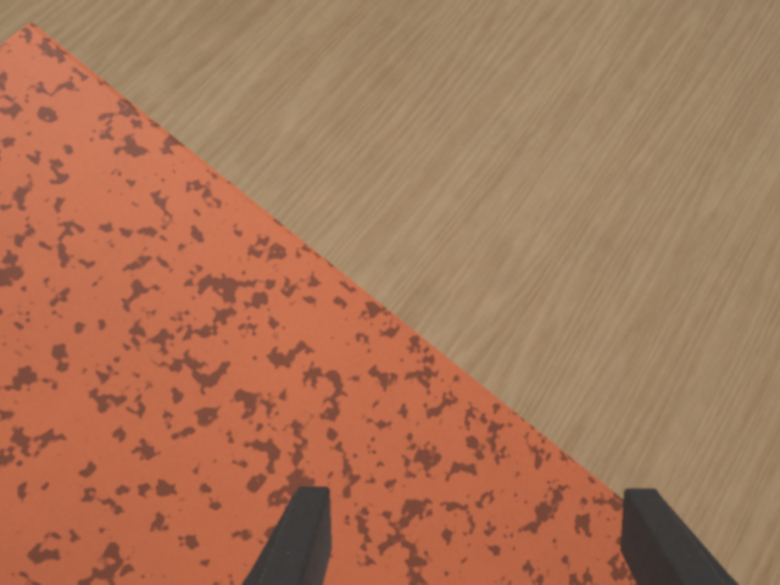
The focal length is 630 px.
Prompt: Up or down, going by the wrist camera, to point the end effector at the point at (124, 564)? Reply in plain English.
Response: In the camera picture, the vertical way to aim at the point at (124, 564) is down.

Prompt: Camera frame question: should the TCP go up or down to point at the point at (67, 88)? Reply in plain English.
Response: Going by the hand-eye camera, the hand must shift toward the point at (67, 88) up.

Prompt: Tell me the along-axis distance from the gripper's tips to the point at (423, 503). (in meters) Reply in plain English.
Response: The fingertips would draw even with the point at (423, 503) after a forward move of 0.06 m.

